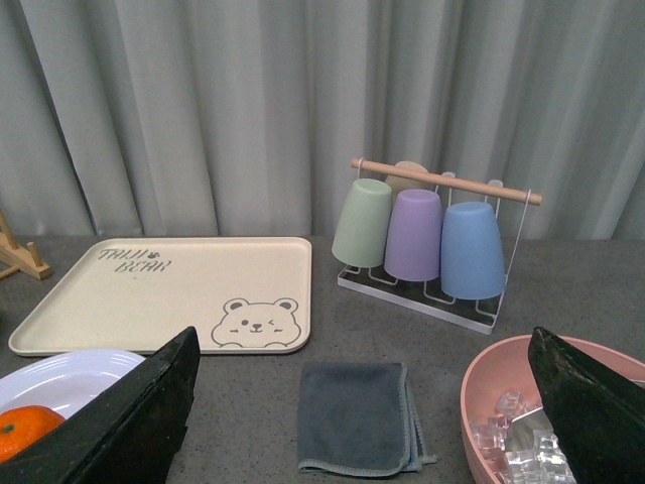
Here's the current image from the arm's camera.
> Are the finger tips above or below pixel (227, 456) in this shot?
Above
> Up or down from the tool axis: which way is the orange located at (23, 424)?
Down
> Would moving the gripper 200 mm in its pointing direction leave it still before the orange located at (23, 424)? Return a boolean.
False
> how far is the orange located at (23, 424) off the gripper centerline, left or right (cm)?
Left by 26.2 cm
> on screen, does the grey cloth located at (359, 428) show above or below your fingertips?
Below
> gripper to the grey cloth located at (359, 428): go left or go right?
Right
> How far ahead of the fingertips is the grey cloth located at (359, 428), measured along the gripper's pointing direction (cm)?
~17.7 cm
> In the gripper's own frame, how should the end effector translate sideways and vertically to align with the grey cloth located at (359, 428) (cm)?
Right by 2.7 cm, down by 28.3 cm
